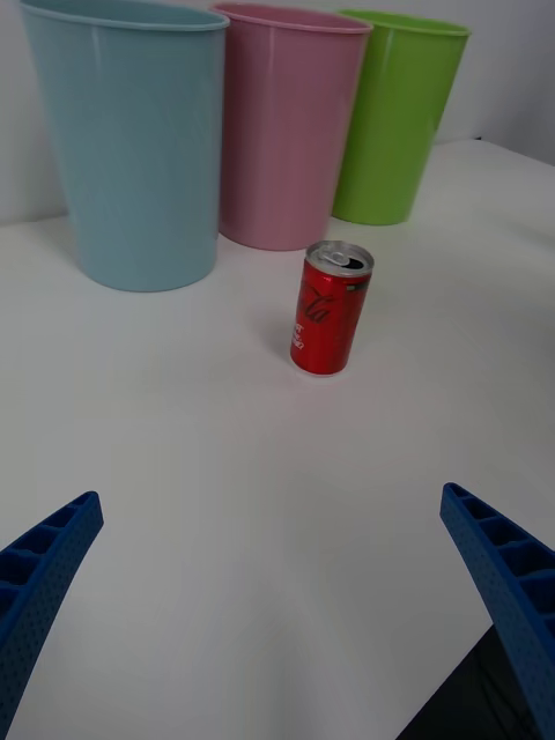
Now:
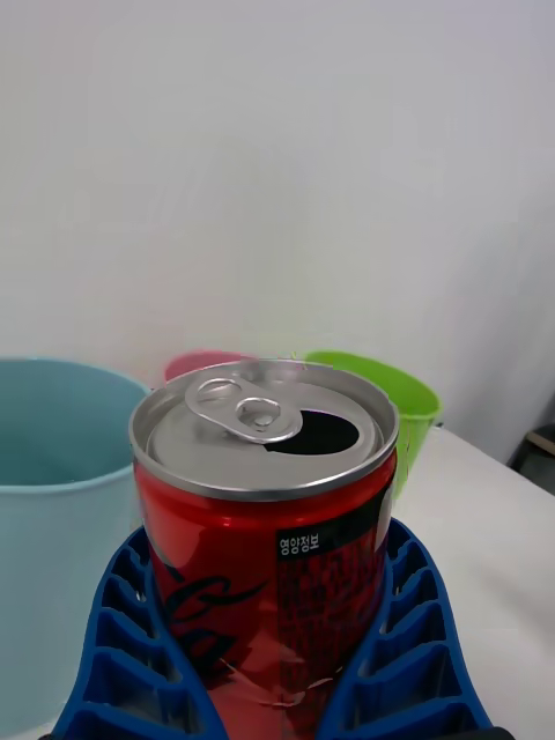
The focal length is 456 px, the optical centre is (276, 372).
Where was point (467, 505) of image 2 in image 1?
[503, 187]
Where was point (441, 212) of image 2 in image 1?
out of view
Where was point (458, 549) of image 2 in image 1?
[491, 212]
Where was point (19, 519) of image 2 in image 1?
[137, 65]
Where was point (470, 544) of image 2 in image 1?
[502, 209]
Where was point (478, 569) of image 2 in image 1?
[508, 222]
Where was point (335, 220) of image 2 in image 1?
out of view
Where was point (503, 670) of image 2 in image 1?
[523, 268]
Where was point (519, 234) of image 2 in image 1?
out of view
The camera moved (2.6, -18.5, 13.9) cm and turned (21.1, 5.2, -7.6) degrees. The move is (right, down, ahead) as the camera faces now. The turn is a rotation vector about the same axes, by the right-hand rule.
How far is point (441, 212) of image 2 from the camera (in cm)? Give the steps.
In image 1: out of view, so can't triangulate
Depth by eye: about 69.0 cm
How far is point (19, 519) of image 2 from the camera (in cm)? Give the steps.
In image 1: (137, 65)
Lens distortion: small
With the camera's turn undone = (137, 65) rotated by (-21.1, -5.2, 7.6) degrees = (143, 248)
Shift in y = 248 - 519 = -271 px
Pixels from centre = 248 - 372 = -124 px
Depth = (focal length * move down - pixels from centre * move ahead) / shift = (456 * (-18.5) - (-124) * 13.9) / (-271) = (-8436 - (-1723.6)) / (-271) = -6712.4 / (-271) = 24.8 cm
